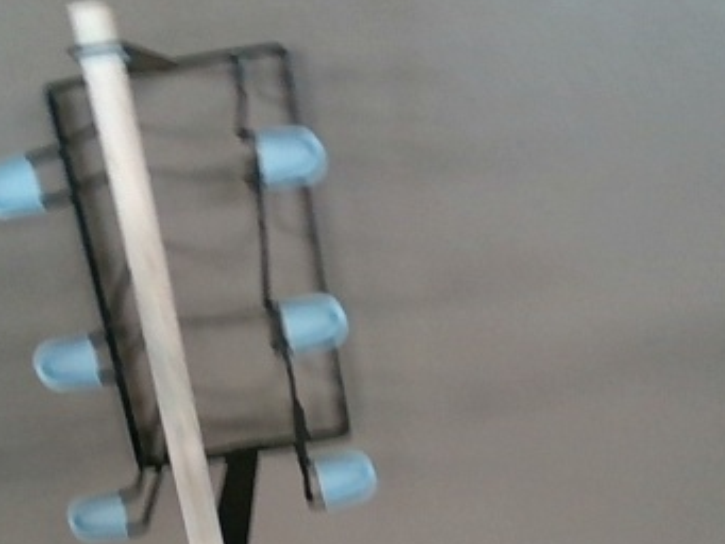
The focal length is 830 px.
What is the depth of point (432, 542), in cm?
53.4
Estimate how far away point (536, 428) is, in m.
0.512
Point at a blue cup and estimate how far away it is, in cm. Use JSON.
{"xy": [292, 156], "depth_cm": 31.7}
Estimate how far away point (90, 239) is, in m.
0.469
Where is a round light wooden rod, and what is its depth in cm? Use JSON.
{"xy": [92, 22], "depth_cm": 27.3}
